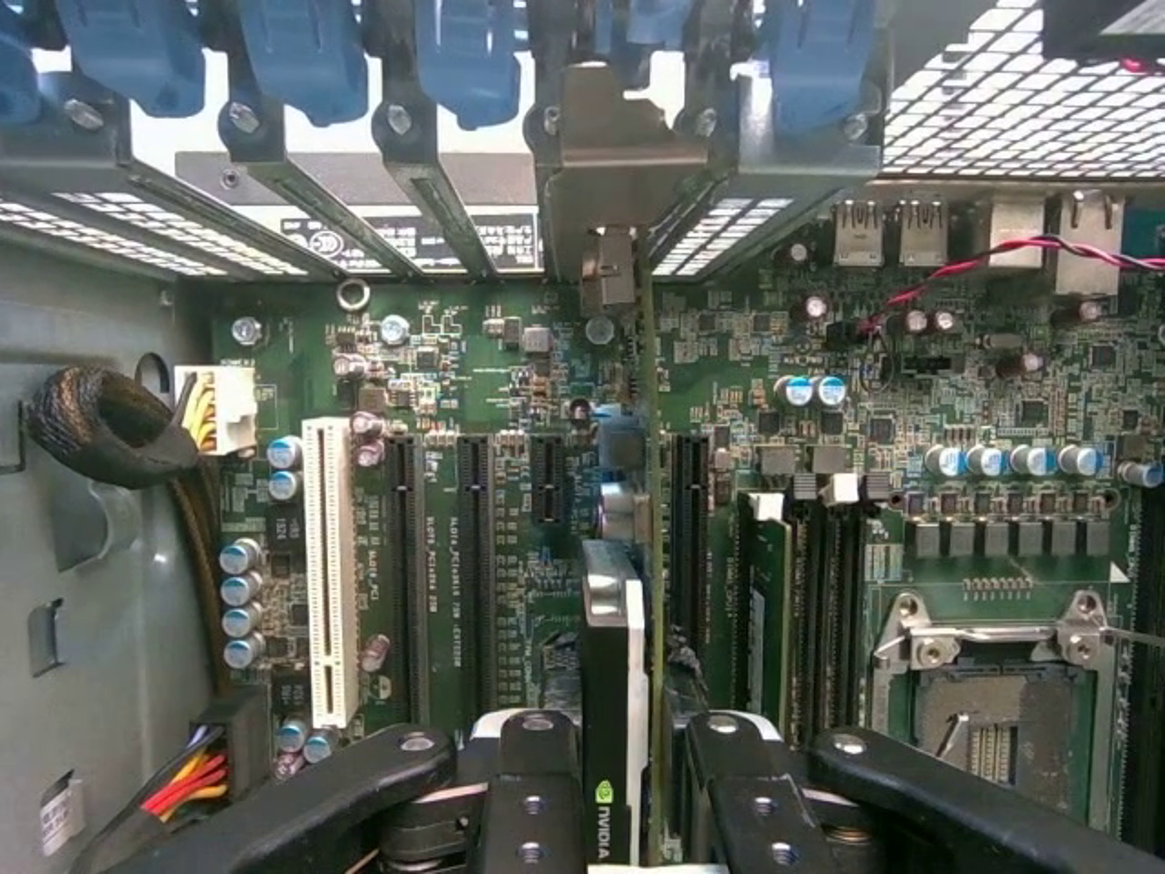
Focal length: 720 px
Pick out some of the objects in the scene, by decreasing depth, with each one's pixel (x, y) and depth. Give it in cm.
green computer motherboard: [821, 574]; 20.9 cm
red and black wire: [909, 294]; 18.4 cm
white power connector: [221, 414]; 18.3 cm
black braided cable: [102, 425]; 14.4 cm
blue plastic latch: [610, 31]; 9.0 cm
blue plastic latch: [468, 66]; 8.4 cm
blue plastic latch: [816, 51]; 8.3 cm
blue plastic latch: [148, 53]; 8.2 cm
blue plastic latch: [304, 55]; 8.1 cm

